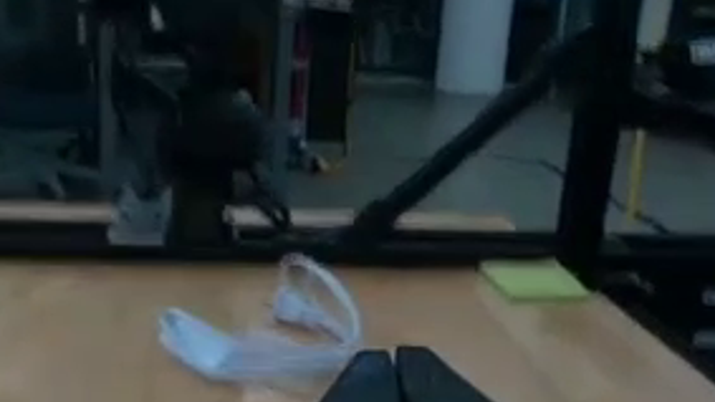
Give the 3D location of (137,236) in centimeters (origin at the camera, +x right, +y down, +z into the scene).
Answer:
(-20.1, 3.3, 73.8)

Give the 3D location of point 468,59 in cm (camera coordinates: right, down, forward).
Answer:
(65.6, -83.7, 495.9)

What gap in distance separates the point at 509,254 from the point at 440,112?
411.6cm

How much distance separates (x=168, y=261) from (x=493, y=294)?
0.295 meters

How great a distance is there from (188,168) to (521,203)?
3027 millimetres

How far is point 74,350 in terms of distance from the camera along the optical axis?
0.547m

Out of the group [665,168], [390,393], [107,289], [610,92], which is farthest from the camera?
[665,168]

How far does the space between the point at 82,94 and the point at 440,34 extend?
232.2 cm

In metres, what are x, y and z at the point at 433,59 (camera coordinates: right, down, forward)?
(0.445, -0.837, 4.952)

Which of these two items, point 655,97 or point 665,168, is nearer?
point 655,97

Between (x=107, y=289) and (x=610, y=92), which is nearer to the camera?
(x=107, y=289)

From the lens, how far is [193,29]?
560 mm

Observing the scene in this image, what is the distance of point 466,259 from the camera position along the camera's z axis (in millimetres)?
796

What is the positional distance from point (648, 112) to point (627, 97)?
0.034 m

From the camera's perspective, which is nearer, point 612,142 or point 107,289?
point 107,289

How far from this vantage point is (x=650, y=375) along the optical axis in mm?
599

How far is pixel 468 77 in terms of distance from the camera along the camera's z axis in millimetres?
4974

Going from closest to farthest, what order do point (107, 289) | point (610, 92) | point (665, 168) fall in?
point (107, 289) < point (610, 92) < point (665, 168)

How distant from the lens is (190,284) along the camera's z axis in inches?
27.04

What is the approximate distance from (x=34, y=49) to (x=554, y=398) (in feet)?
10.773

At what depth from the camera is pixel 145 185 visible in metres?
0.771

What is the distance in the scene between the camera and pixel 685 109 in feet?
2.534

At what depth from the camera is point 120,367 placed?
0.529 m
